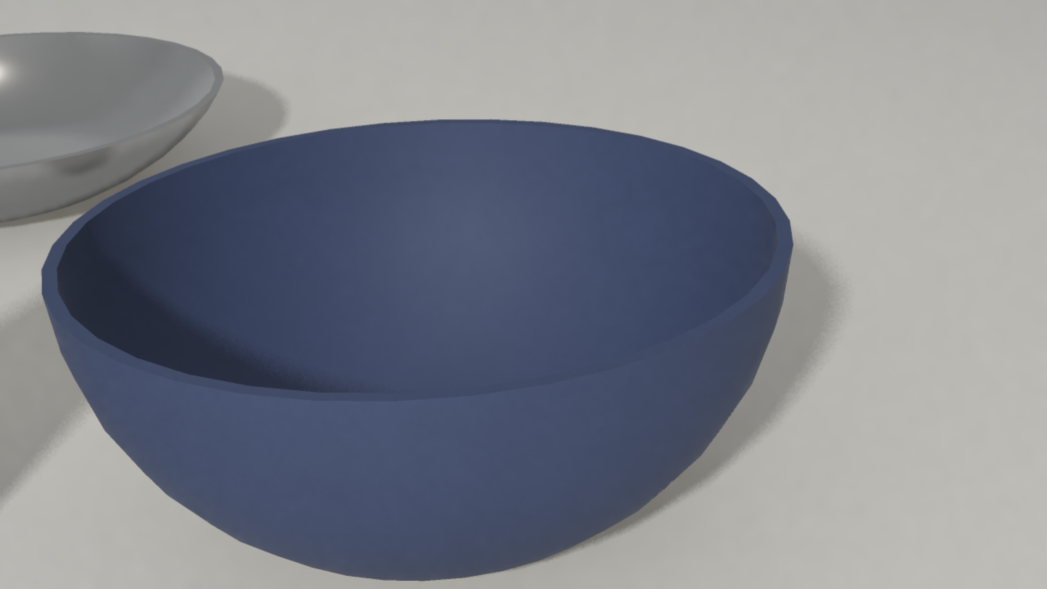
Determine the distance from pixel x=120, y=292 to the bowl at x=417, y=309. In m, please. Just the number. 0.076
Distance, pixel x=770, y=181 to pixel x=312, y=141, in m? Just the number. 0.189
Based on this photo, what's the distance between pixel x=447, y=553 and pixel x=269, y=321, in m? Just the number. 0.113
Estimate depth: the bowl at x=417, y=309. In m, please. Just the number. 0.420
For this image, determine the depth of pixel x=312, y=141. In m, please. Just the number. 0.414
